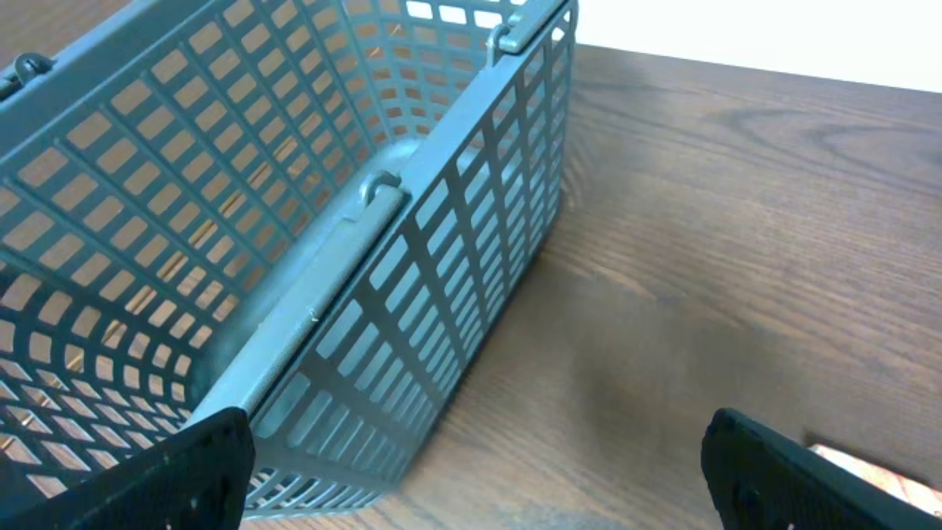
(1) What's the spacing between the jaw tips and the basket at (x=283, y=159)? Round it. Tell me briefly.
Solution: approx 43 cm
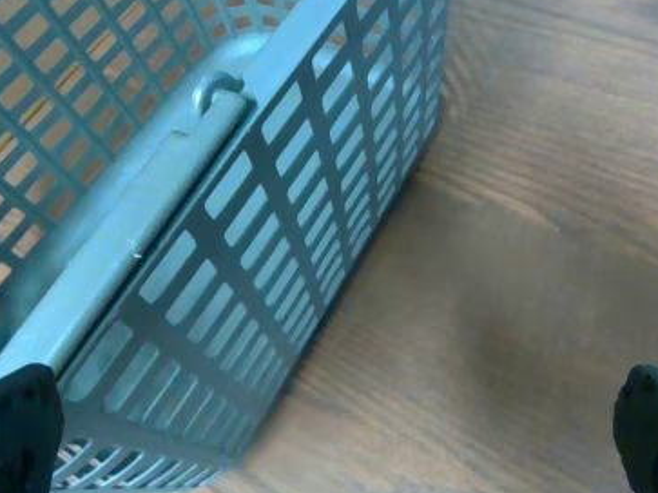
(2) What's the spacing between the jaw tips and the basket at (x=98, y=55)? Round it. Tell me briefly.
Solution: approx 43 cm
